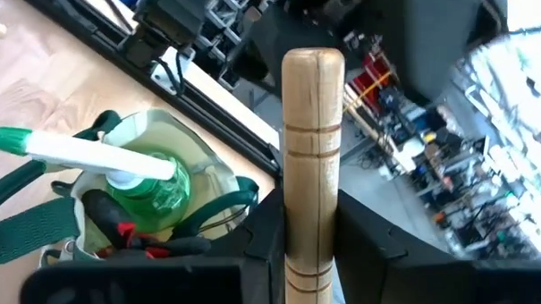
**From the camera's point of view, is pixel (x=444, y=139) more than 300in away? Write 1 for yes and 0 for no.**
0

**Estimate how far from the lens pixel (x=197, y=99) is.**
Around 22.6in.

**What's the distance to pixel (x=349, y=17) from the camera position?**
Around 5.7in.

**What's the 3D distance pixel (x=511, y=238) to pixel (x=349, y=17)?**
Around 261.1in.

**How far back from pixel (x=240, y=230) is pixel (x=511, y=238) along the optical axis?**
Around 193.1in.

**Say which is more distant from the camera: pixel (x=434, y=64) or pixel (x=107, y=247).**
Pixel (x=107, y=247).

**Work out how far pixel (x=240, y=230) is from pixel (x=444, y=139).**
Around 256.5in.

